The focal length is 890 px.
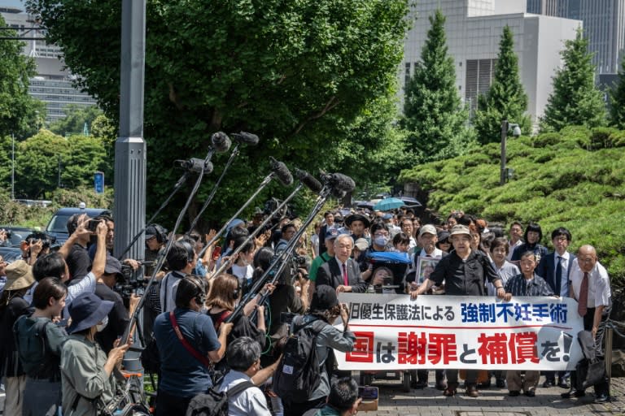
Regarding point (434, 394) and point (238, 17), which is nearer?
point (434, 394)

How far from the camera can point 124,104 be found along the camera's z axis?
792 cm

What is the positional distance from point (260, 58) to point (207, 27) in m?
1.20

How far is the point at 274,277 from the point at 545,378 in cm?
497

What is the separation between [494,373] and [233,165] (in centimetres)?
942

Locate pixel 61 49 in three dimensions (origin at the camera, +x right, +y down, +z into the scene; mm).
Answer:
(-5501, -3468, 19422)

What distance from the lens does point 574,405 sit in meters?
9.66

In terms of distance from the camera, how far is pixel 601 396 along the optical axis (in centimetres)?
978

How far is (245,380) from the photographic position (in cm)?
594

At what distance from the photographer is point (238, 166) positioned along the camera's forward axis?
1892 centimetres

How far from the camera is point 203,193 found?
1911 cm

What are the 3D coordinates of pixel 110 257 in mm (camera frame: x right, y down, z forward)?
(-1701, 421, 7457)

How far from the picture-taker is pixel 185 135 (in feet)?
61.1

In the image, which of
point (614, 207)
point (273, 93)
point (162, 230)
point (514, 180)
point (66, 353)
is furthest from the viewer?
point (514, 180)

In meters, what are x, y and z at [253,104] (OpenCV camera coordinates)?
(-1.24, -2.18, 18.66)

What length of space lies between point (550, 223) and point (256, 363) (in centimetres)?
1111

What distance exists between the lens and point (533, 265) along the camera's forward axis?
10062 mm

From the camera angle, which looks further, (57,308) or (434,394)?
(434,394)

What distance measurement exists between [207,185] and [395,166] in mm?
36396

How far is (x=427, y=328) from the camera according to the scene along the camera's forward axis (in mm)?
9992

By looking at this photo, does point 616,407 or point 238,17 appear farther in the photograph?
point 238,17

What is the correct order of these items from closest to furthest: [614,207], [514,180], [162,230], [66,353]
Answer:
1. [66,353]
2. [162,230]
3. [614,207]
4. [514,180]

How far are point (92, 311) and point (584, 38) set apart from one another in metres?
51.9
